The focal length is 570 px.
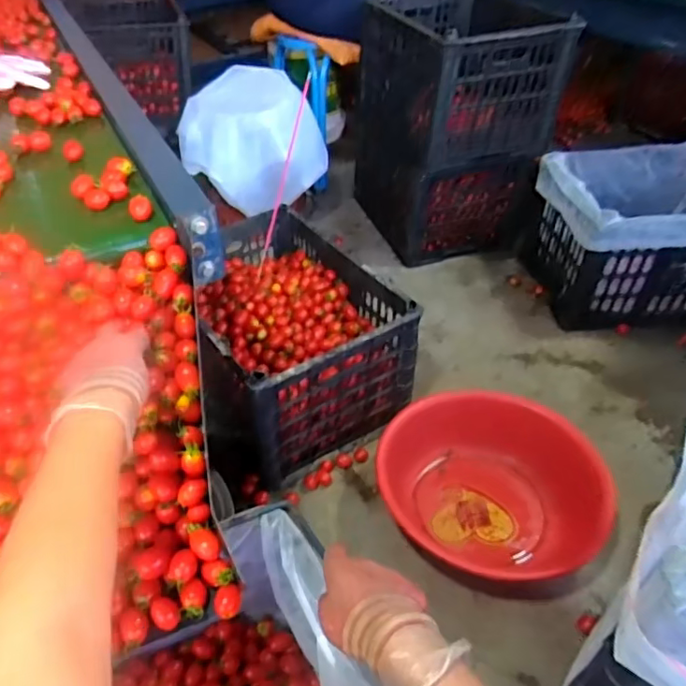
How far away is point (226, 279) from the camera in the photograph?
46.72 inches

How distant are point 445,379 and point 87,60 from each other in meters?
0.997

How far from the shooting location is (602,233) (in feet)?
4.112

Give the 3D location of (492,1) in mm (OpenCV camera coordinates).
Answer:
(376, -889, 1602)

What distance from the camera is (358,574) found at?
0.458m

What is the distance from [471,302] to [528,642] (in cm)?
76.2

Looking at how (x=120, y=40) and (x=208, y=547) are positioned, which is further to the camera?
(x=120, y=40)

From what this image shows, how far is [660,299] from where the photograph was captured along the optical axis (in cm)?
139.8

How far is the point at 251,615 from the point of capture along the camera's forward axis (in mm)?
764

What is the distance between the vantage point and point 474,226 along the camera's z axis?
5.196ft

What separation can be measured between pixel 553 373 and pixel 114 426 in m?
1.051

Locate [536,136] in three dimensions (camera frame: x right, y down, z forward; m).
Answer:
(0.448, -0.489, 1.462)

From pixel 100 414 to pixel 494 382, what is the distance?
1038mm

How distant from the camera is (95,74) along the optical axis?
0.998 metres

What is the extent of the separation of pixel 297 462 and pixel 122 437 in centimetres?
67.0

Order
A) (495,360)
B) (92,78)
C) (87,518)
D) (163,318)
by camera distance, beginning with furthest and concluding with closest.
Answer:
1. (495,360)
2. (92,78)
3. (163,318)
4. (87,518)

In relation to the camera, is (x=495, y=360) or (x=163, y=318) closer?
(x=163, y=318)

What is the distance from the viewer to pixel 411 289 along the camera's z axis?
1523mm

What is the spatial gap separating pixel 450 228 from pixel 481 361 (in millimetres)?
424

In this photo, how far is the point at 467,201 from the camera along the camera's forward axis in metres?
1.550

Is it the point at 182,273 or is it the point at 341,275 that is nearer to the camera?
the point at 182,273

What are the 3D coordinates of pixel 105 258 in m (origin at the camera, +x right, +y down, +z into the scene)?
(-0.283, -0.098, 0.641)

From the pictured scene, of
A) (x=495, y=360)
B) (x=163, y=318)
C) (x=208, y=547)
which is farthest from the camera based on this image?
(x=495, y=360)
